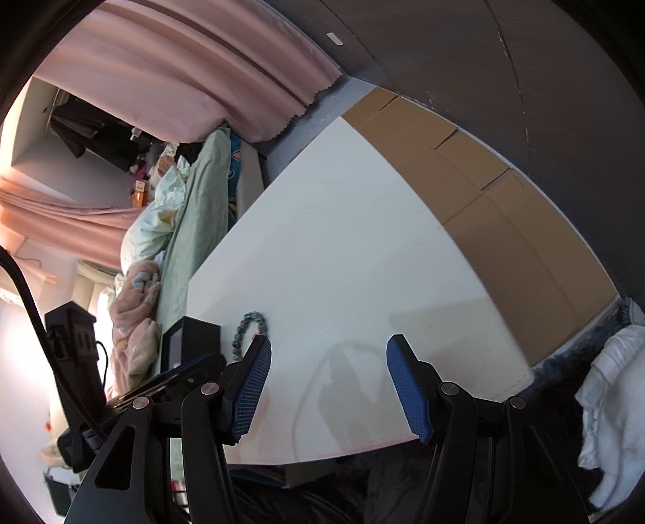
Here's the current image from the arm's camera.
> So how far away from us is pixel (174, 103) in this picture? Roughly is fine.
about 97 cm
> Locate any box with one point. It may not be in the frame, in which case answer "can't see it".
(189, 342)
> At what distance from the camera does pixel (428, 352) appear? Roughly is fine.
about 14 cm
